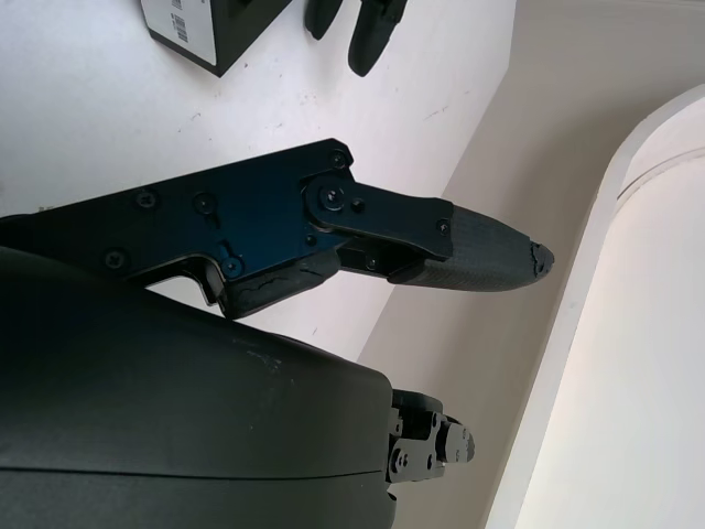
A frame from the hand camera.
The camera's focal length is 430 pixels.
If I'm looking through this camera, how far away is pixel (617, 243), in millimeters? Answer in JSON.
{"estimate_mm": 742}
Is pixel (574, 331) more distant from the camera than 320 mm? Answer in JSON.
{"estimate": true}
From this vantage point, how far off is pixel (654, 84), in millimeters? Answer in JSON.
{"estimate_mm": 805}
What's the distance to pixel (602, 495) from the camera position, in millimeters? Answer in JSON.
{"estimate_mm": 622}
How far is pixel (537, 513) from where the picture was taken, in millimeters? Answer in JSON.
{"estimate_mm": 629}
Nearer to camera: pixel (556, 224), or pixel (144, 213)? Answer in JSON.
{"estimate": "pixel (144, 213)"}
